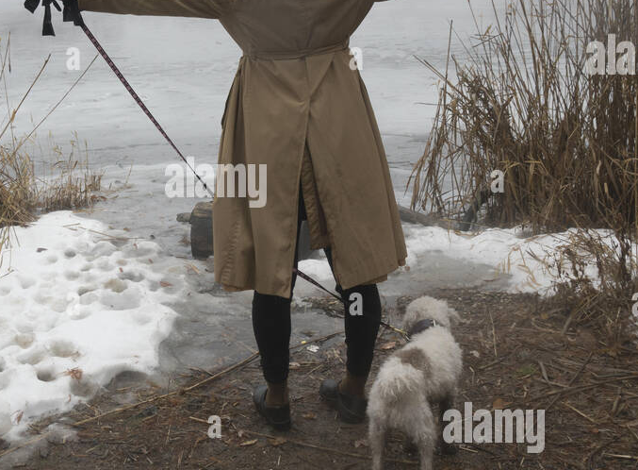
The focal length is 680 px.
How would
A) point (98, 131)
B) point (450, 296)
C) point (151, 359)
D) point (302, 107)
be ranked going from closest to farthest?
point (302, 107) → point (151, 359) → point (450, 296) → point (98, 131)

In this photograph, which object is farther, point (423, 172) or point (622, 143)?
point (423, 172)

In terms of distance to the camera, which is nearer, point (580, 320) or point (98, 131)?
point (580, 320)

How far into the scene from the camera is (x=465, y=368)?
278 cm

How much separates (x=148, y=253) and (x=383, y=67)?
564 centimetres

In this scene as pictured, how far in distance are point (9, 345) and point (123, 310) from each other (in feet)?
1.79

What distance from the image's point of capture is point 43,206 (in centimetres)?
426

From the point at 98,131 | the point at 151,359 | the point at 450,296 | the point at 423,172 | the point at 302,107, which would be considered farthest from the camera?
the point at 98,131

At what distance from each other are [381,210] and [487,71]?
2.53m

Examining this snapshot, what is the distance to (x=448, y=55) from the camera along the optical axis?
4.41 meters

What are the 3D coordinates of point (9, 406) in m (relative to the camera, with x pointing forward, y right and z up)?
(2.30, -1.10, -0.61)

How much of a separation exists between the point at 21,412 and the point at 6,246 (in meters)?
1.40

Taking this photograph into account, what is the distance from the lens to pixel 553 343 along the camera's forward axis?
2928 millimetres

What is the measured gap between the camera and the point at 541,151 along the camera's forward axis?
4.05 m

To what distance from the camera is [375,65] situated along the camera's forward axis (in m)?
8.70

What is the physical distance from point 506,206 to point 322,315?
1.55 m

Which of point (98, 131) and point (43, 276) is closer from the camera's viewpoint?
point (43, 276)

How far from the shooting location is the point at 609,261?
3.07 metres

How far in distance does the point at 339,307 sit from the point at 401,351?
4.05ft

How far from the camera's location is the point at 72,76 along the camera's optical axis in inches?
369

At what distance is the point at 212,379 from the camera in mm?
2659

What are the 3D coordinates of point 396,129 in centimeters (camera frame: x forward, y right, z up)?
(676, 72, 102)

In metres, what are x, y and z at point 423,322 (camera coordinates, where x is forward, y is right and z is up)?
(2.34, 0.34, -0.29)
